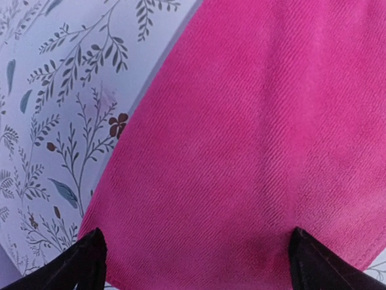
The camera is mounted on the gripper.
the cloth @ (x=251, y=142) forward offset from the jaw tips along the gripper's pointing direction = 2.1 cm.
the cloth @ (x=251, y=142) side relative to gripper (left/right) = Right.
